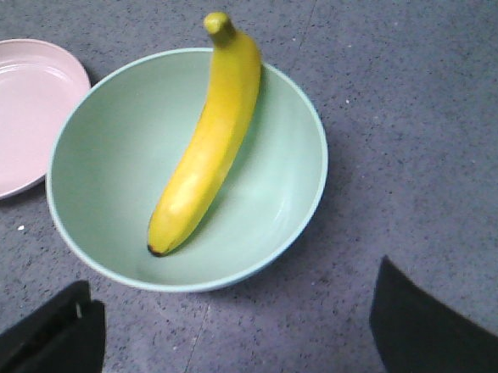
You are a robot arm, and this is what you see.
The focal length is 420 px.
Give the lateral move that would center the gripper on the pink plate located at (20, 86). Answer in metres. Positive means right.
-0.224

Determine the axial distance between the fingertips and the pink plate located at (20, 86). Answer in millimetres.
359

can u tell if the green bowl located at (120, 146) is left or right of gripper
left

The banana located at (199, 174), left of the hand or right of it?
left

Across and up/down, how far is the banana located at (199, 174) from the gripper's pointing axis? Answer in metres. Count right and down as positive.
(-0.025, 0.029)

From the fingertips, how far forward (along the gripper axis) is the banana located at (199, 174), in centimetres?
21.1

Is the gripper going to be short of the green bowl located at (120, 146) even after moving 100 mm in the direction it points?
Yes.

